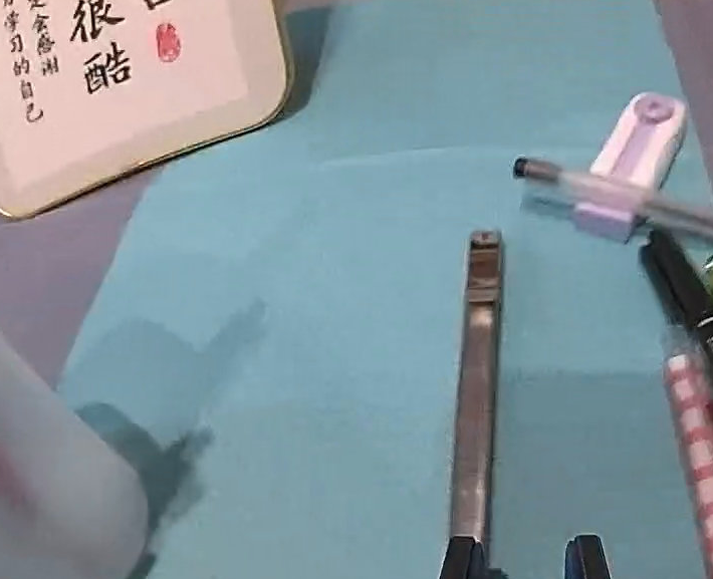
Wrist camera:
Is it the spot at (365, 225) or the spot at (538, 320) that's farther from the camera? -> the spot at (365, 225)
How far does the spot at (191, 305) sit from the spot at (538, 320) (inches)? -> approximately 5.1 in
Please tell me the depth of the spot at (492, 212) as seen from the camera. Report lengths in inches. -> approximately 8.7 in
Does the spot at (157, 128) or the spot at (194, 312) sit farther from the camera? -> the spot at (157, 128)
